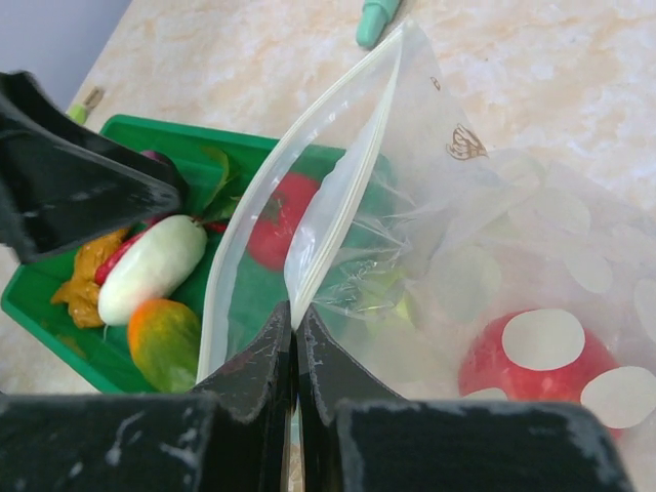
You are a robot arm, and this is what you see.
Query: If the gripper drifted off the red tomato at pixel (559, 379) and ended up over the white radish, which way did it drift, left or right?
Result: Left.
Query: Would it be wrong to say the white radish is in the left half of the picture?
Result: No.
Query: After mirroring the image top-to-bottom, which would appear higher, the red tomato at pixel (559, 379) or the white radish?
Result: The red tomato.
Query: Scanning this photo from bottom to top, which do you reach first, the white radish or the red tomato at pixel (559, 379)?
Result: The red tomato.
